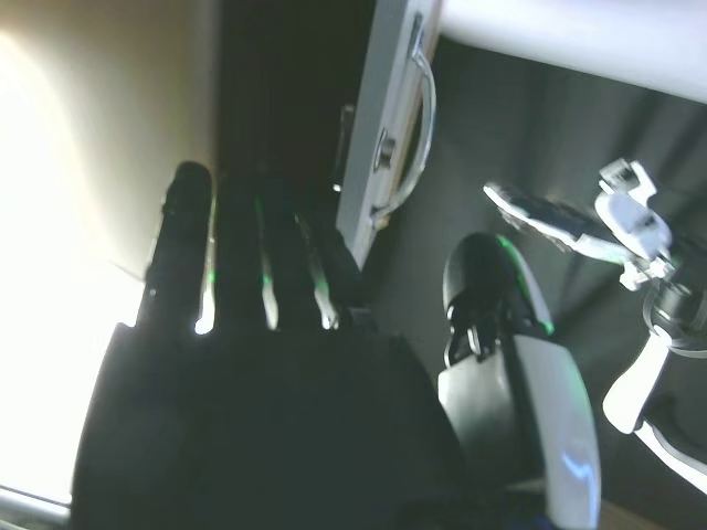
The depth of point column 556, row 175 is 32.4 inches.
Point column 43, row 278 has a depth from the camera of 10.1 inches.
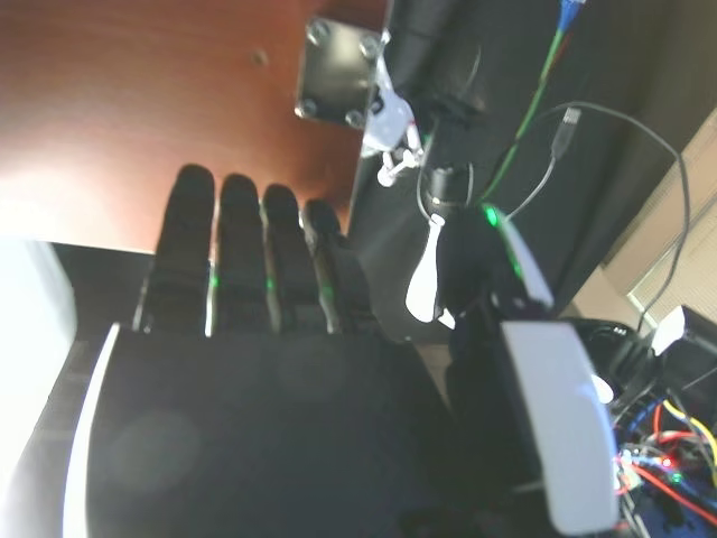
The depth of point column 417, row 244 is 38.1 inches.
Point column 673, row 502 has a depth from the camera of 11.3 inches.
